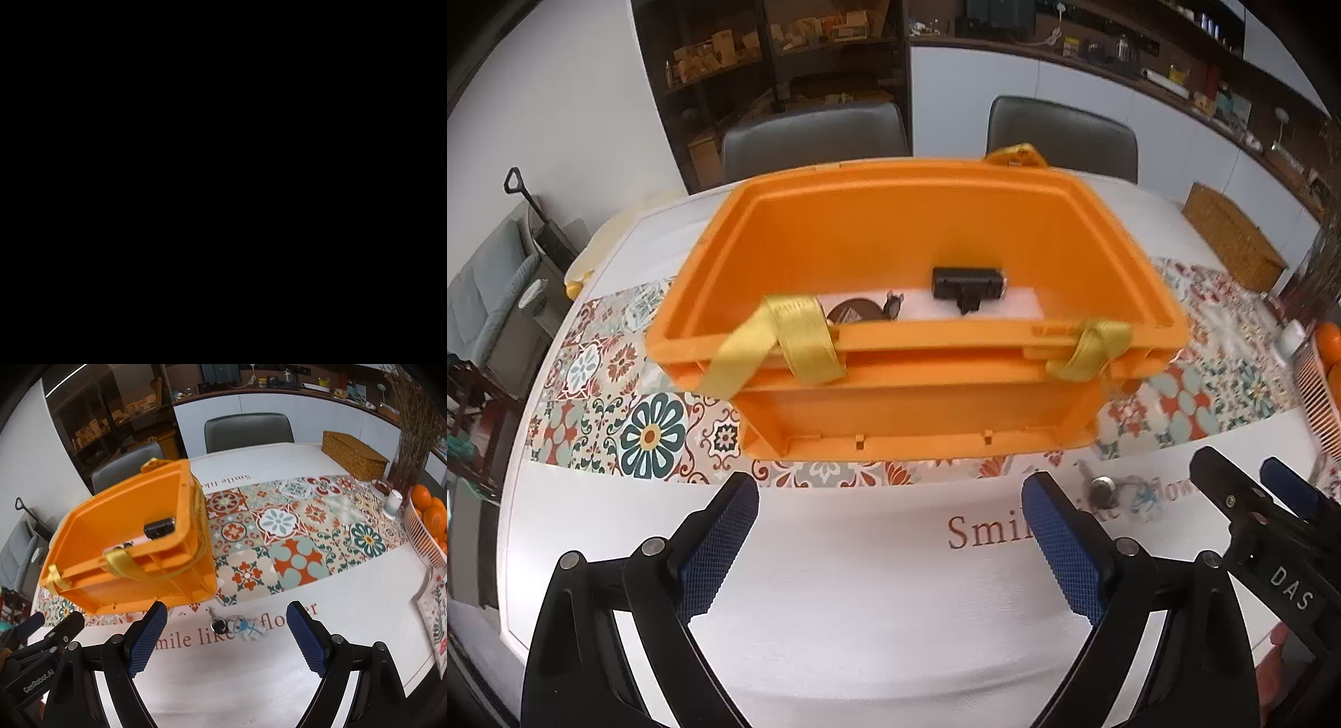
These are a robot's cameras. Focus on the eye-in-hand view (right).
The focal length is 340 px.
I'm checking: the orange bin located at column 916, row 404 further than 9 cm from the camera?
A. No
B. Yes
B
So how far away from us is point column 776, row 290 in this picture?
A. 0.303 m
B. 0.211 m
A
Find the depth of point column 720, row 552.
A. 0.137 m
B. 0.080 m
B
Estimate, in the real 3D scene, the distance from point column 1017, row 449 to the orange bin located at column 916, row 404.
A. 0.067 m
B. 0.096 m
B
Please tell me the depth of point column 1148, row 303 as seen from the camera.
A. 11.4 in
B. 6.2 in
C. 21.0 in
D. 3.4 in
B
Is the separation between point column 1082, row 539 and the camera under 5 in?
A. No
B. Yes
B
